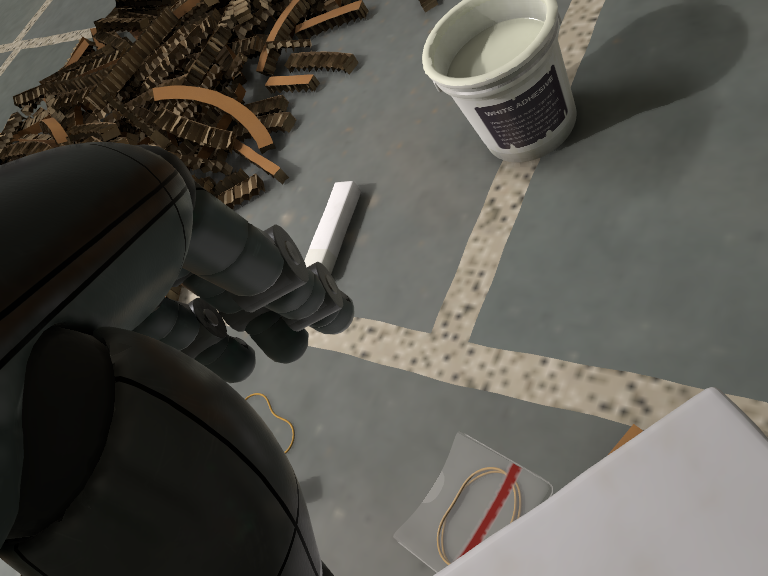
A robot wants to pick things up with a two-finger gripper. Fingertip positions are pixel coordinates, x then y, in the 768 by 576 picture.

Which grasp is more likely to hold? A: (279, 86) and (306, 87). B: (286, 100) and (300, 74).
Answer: B

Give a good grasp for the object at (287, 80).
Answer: [[283, 102], [301, 72]]

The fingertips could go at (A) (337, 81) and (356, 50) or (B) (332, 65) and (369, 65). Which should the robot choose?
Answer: A

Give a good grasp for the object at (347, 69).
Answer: [[343, 83], [355, 48]]

